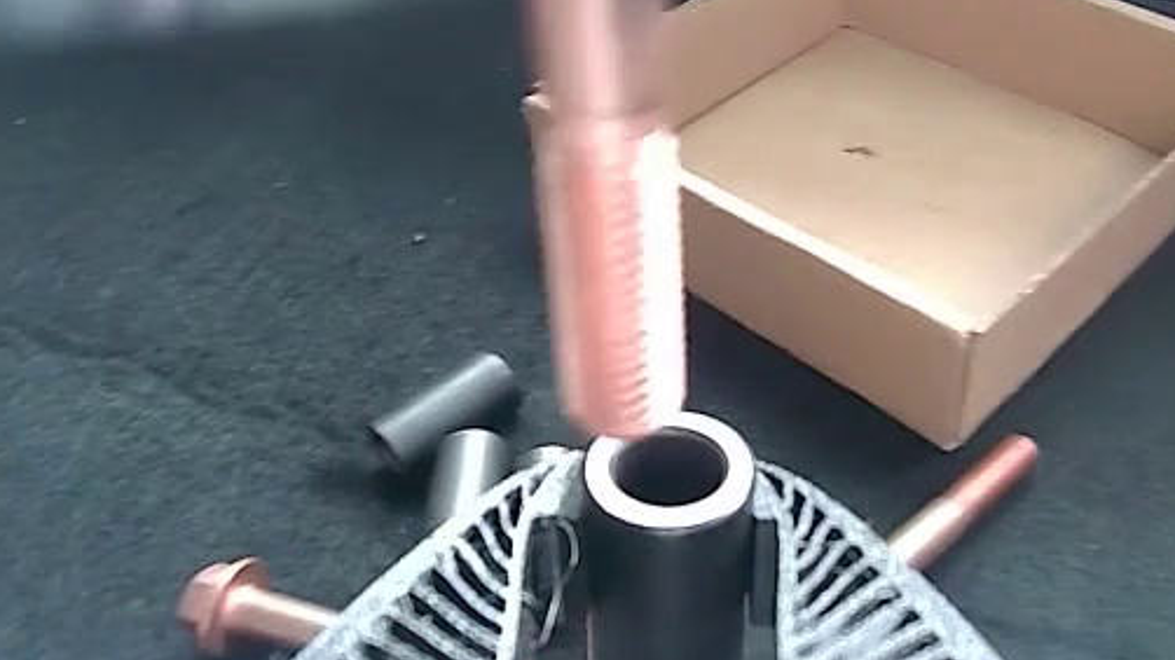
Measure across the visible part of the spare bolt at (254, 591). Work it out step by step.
Real size ≈ 1.7 cm
Edges: (252, 557), (259, 639)
Apparent size = √((259 − 252)² + (639 − 557)²) = 82 px
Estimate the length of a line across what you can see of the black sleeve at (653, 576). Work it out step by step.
Real size ≈ 2.1 cm
Edges: (586, 576), (754, 576)
Apparent size = 754 − 586 = 168 px
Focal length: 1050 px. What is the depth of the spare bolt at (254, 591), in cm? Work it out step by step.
Depth = focal length × real size / apparent size = 1050 × 1.7 / 82 = 21.8 cm
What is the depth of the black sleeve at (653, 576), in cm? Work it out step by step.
Depth = focal length × real size / apparent size = 1050 × 2.1 / 168 = 13.1 cm
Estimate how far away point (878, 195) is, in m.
0.333
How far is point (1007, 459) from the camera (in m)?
0.248
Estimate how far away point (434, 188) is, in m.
0.348
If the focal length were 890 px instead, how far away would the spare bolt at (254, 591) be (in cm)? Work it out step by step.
Depth = focal length × real size / apparent size = 890 × 1.7 / 82 = 18.5 cm
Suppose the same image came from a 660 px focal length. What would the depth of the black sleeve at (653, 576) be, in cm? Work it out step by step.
Depth = focal length × real size / apparent size = 660 × 2.1 / 168 = 8.2 cm
